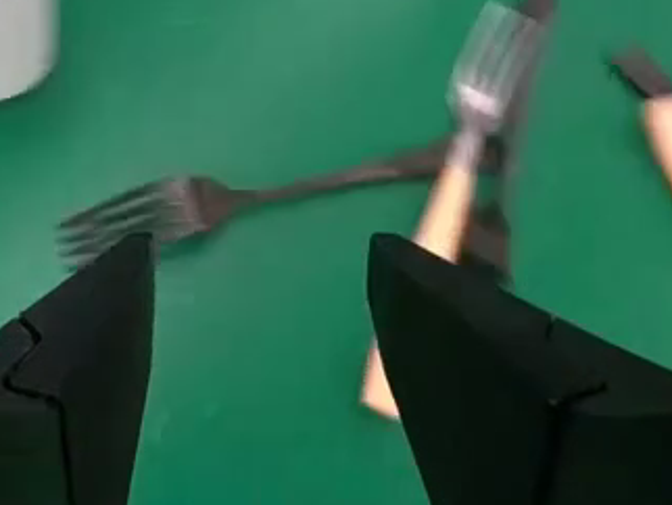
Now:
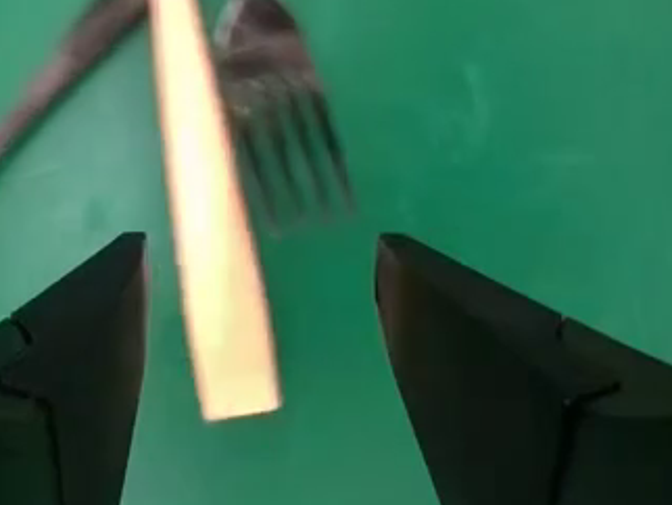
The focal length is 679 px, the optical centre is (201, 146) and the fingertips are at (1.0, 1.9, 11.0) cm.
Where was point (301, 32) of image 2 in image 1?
[509, 242]
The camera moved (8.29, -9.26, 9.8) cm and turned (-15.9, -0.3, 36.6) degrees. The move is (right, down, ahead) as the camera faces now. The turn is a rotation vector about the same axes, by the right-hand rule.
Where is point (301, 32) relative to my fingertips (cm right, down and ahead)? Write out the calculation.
In image 1: (509, 242)
Lens distortion: small
With the camera's turn undone = (509, 242) rotated by (15.9, 0.3, -36.6) degrees = (462, -148)
Parallax in y = -148 − 32 = -180 px
Pixels from centre = -148 − 146 = -294 px
Depth = (focal length × move down − pixels from centre × move ahead) ÷ parallax = (679 × (-9.26) − (-294) × 9.8) ÷ (-180) = (-6287.54 − (-2881.2)) ÷ (-180) = -3406.34 ÷ (-180) = 18.9 cm
Right of the camera = (x − centre x) × depth ÷ focal length = (301 − 201) × 18.9 ÷ 679 = 2.8 cm
Down from the camera = (y − centre y) × depth ÷ focal length = (32 − 146) × 18.9 ÷ 679 = -3.2 cm
Offset = (right, down, depth) − fingertips = (2.8, -3.2, 18.9) − (1.0, 1.9, 11.0) = (1.8, -5.1, 7.9) cm
Is that point where the fingertips would close? no
